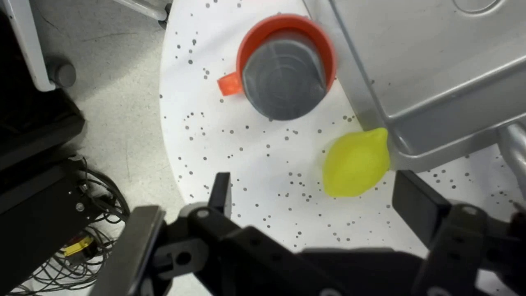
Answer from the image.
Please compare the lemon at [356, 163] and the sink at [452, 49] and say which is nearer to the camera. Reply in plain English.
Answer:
It looks like the lemon is nearer.
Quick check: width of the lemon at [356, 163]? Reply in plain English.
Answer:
Somewhere near 4.5 cm.
